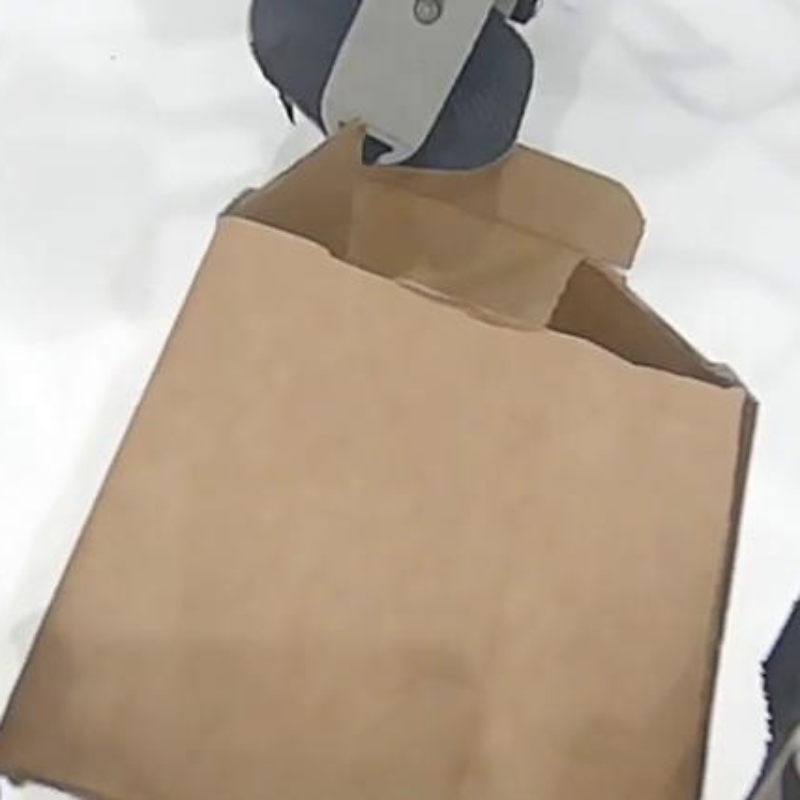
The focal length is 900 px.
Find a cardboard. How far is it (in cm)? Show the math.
Location: (388, 611)
Edges: (132, 421), (724, 607)
Size in pixels = √((724 - 132)² + (607 - 421)²) = 621 px
Physical size ≈ 7.9 cm
Distance from the camera = focal length × physical size / size in pixels = 900 × 7.9 / 621 = 11.4 cm
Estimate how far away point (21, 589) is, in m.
0.182
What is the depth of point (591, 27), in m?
0.271
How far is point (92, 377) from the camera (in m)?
0.202
